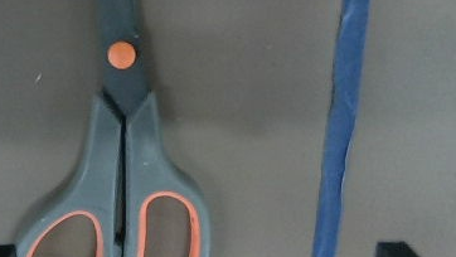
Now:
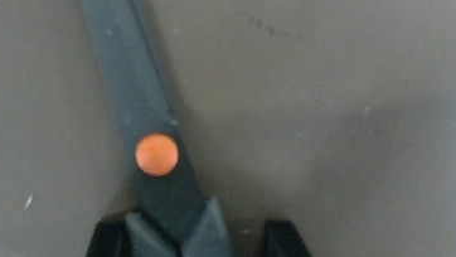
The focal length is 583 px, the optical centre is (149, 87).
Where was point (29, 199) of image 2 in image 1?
[38, 76]
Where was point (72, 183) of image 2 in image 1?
[68, 69]
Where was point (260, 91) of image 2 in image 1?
[200, 25]
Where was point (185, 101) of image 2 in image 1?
[151, 25]
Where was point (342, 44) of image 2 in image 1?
[258, 2]
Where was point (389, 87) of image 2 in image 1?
[285, 35]
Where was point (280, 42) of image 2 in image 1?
out of view
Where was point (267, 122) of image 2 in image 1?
[203, 47]
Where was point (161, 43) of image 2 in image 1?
out of view
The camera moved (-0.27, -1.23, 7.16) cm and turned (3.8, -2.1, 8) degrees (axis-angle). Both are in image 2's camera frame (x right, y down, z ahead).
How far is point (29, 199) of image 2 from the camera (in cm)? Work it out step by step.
In image 1: (38, 76)
Lens distortion: small
With the camera's turn undone = (38, 76) rotated by (-3.8, 2.1, -8) degrees = (62, 129)
Parallax in y = 129 − 199 = -70 px
Pixels from centre = 129 − 87 = 42 px
Depth = (focal length × move down − pixels from centre × move ahead) / parallax = (583 × (-1.23) − 42 × 7.16) / (-70) = (-717.09 − 300.72) / (-70) = -1017.81 / (-70) = 14.5 cm
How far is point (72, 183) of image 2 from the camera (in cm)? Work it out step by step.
In image 1: (68, 69)
Lens distortion: small
With the camera's turn undone = (68, 69) rotated by (-3.8, 2.1, -8) degrees = (91, 117)
Parallax in y = 117 − 183 = -66 px
Pixels from centre = 117 − 87 = 30 px
Depth = (focal length × move down − pixels from centre × move ahead) / parallax = (583 × (-1.23) − 30 × 7.16) / (-66) = (-717.09 − 214.8) / (-66) = -931.89 / (-66) = 14.1 cm
